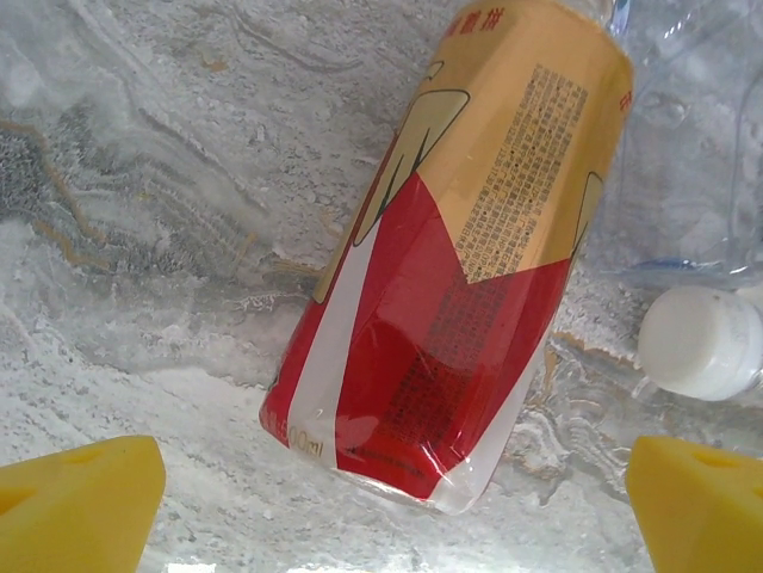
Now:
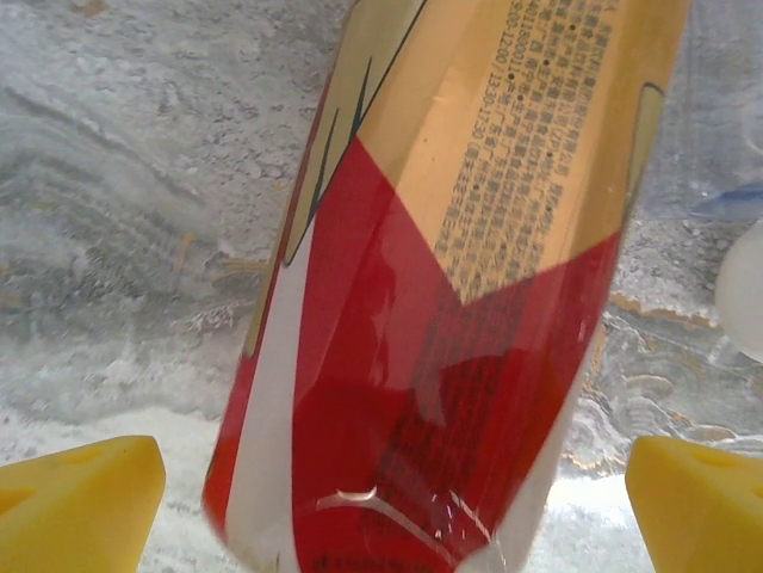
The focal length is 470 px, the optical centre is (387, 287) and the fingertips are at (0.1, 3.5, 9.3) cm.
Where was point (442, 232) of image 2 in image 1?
[461, 236]
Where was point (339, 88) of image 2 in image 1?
[404, 142]
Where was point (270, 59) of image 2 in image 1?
[336, 121]
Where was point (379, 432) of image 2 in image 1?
[404, 360]
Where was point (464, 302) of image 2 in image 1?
[469, 283]
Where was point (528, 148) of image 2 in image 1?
[518, 195]
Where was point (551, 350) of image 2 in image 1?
[520, 327]
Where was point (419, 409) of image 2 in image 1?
[432, 349]
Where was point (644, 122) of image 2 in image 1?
[588, 194]
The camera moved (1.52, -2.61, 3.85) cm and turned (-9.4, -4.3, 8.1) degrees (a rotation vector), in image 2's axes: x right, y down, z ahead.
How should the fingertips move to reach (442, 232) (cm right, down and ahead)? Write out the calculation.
Match in image 1: (461, 236)
Lens distortion: small
Without the rotation = (461, 236) rotated by (9.4, 4.3, -8.1) degrees = (487, 142)
Parallax in y = 142 − 232 = -90 px
Pixels from centre = 142 − 287 = -145 px
Depth = (focal length × move down − pixels from centre × move ahead) / parallax = (470 × (-2.61) − (-145) × 3.85) / (-90) = (-1226.7 − (-558.25)) / (-90) = -668.45 / (-90) = 7.4 cm
Right of the camera = (x − centre x) × depth / focal length = (442 − 387) × 7.4 / 470 = 0.9 cm
Down from the camera = (y − centre y) × depth / focal length = (232 − 287) × 7.4 / 470 = -0.9 cm
From the fingertips = (right, down, depth) − fingertips = (0.9, -0.9, 7.4) − (0.1, 3.5, 9.3) = (0.8, -4.4, -1.9) cm
Between the fingers? no
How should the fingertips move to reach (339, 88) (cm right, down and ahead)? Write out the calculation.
Match in image 1: (404, 142)
Lens distortion: small
Without the rotation = (404, 142) rotated by (9.4, 4.3, -8.1) degrees = (414, 48)
Parallax in x = 414 − 339 = 75 px
Pixels from centre = 414 − 387 = 27 px
Depth = (focal length × move right − pixels from centre × move ahead) / parallax = (470 × 1.52 − 27 × 3.85) / 75 = (714.4 − 103.95) / 75 = 610.45 / 75 = 8.1 cm
Right of the camera = (x − centre x) × depth / focal length = (339 − 387) × 8.1 / 470 = -0.8 cm
Down from the camera = (y − centre y) × depth / focal length = (88 − 287) × 8.1 / 470 = -3.4 cm
From the fingertips = (right, down, depth) − fingertips = (-0.8, -3.4, 8.1) − (0.1, 3.5, 9.3) = (-0.9, -6.9, -1.2) cm
Between the fingers? no
